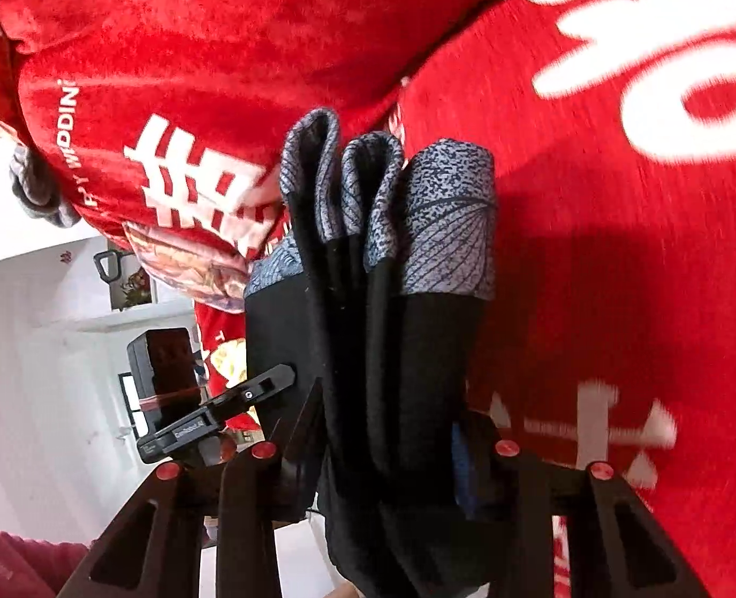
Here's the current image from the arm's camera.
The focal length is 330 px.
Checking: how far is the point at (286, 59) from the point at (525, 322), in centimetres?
31.4 cm
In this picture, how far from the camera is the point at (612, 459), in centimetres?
13.6 cm
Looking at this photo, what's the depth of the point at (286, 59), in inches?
9.9 in
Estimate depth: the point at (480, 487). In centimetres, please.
6.8 cm
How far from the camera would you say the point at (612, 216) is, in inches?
5.3 in
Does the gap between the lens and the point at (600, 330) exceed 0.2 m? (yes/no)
No
